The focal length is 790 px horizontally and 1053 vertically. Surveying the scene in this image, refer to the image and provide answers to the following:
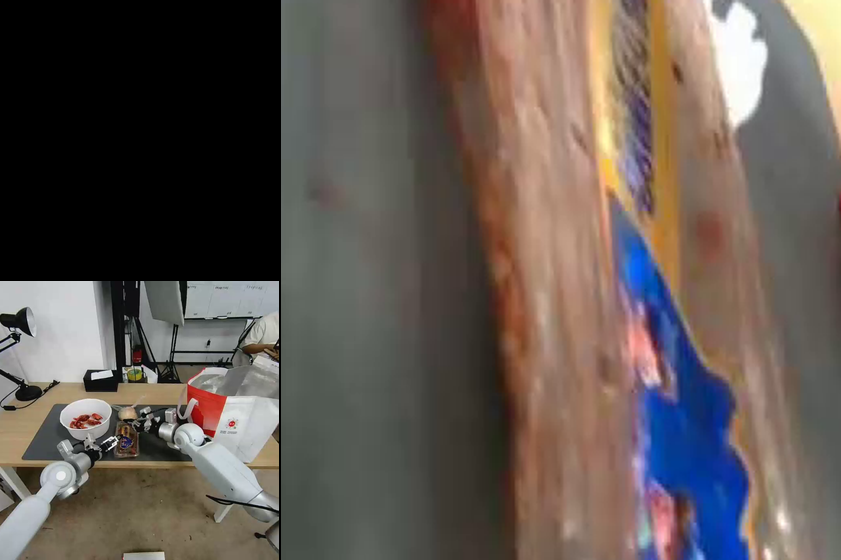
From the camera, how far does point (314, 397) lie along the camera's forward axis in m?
0.121

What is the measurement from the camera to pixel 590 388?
122 mm

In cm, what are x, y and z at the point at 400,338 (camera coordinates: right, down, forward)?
(-3.0, 0.8, 14.2)

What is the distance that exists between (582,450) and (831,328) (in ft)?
0.936

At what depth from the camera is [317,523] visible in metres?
0.114

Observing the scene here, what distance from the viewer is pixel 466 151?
172 mm

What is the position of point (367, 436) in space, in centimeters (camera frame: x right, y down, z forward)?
(-3.2, 1.9, 12.8)

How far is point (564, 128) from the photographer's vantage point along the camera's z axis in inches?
5.26

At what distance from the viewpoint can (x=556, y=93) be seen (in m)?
0.134

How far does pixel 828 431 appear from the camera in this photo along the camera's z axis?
32.3 centimetres

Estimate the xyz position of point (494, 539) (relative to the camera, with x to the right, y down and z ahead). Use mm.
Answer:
(-13, 36, 145)

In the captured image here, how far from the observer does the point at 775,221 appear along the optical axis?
350 mm

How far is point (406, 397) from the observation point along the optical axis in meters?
0.138
